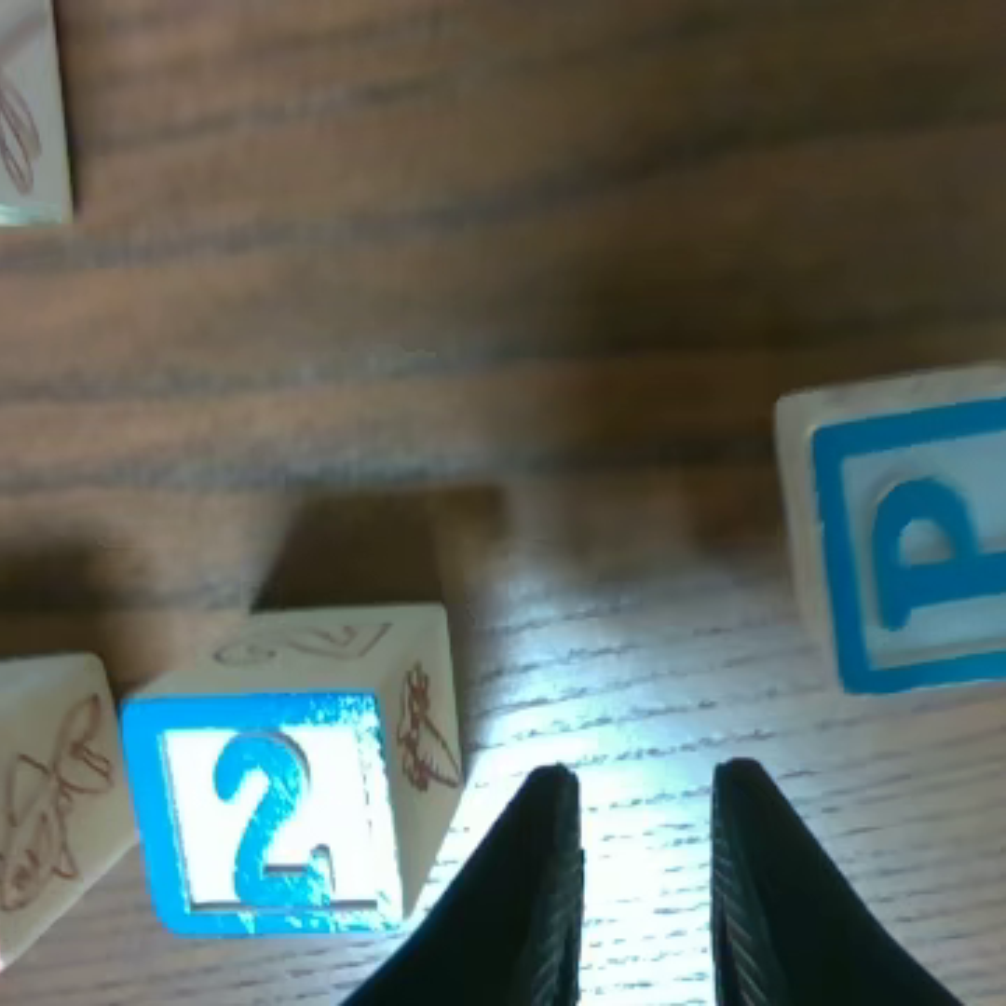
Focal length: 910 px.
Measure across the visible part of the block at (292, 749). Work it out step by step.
Real size ≈ 4.0 cm
Opposite edges: (285, 614), (303, 932)
Size in the image = √((303 - 285)² + (932 - 614)²) = 319 px
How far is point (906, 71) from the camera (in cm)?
11.2
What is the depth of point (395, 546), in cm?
12.6
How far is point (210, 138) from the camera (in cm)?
11.8
